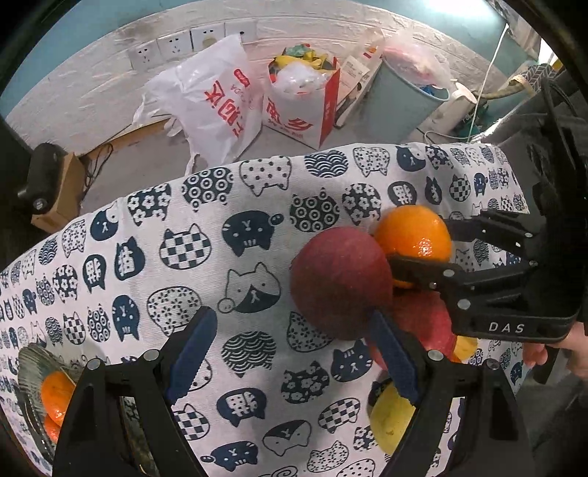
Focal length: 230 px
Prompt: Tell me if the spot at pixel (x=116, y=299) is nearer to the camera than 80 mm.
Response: no

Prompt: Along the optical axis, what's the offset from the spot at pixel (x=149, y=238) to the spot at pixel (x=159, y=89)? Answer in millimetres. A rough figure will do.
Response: 199 mm

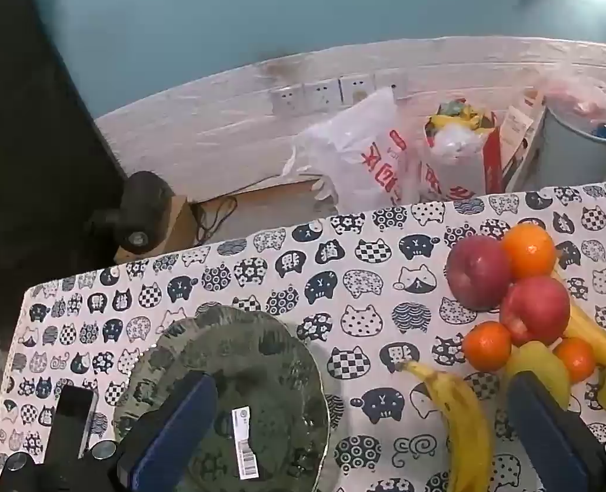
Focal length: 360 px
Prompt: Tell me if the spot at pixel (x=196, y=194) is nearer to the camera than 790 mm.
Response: no

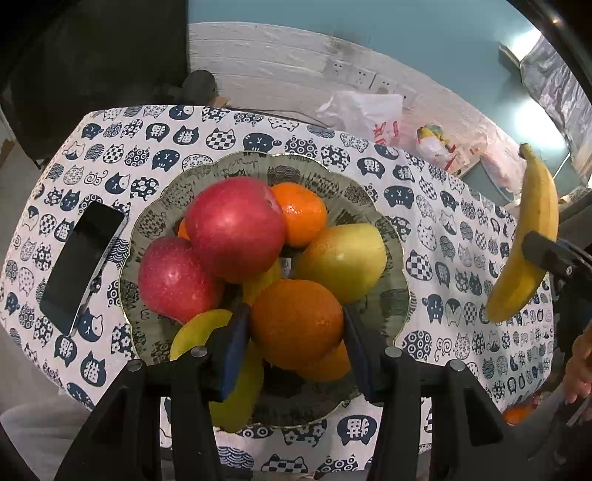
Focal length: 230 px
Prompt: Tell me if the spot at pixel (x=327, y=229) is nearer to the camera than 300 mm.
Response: yes

